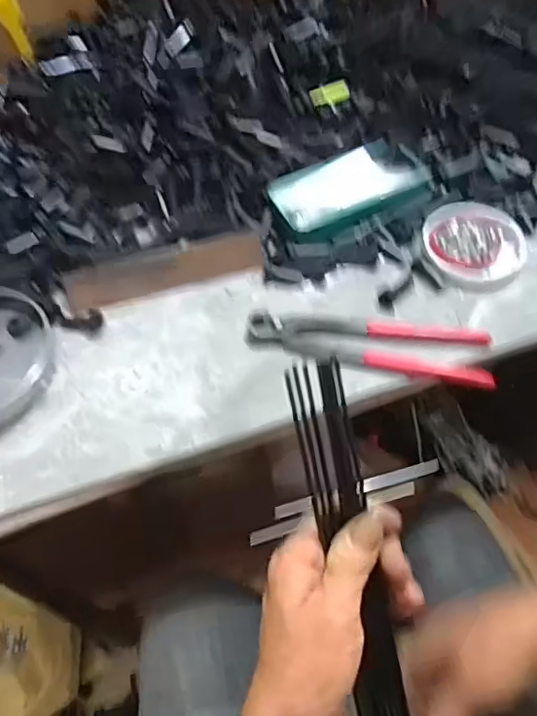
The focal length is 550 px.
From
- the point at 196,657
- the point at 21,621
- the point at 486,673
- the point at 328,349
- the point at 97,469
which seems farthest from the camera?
the point at 21,621

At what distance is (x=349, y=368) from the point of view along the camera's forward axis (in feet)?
1.479

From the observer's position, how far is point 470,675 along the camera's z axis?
367 mm

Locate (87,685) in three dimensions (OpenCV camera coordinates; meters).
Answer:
(-0.337, 0.608, 1.036)

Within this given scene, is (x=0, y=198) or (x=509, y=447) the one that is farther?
(x=509, y=447)

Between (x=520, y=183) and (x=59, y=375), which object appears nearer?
(x=59, y=375)

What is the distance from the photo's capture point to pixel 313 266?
519mm

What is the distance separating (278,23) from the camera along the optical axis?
0.663 m

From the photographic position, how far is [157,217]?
1.855 feet

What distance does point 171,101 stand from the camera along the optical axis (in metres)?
0.603

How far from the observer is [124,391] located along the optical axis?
17.87 inches

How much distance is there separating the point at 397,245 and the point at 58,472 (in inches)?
13.97

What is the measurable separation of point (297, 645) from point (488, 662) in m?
0.165

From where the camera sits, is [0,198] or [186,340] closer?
[186,340]

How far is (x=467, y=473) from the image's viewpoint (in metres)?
1.185

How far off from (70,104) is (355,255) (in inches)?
15.21

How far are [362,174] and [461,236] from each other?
11.7 cm

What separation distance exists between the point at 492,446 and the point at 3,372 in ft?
3.193

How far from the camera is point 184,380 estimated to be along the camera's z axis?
1.497 ft

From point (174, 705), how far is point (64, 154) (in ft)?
1.795

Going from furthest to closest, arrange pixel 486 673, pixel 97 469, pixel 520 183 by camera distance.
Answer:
pixel 520 183
pixel 97 469
pixel 486 673

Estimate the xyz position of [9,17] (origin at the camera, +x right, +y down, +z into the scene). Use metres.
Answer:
(-0.325, -0.426, 0.689)

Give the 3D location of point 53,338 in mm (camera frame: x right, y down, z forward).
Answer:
(-191, -18, 492)
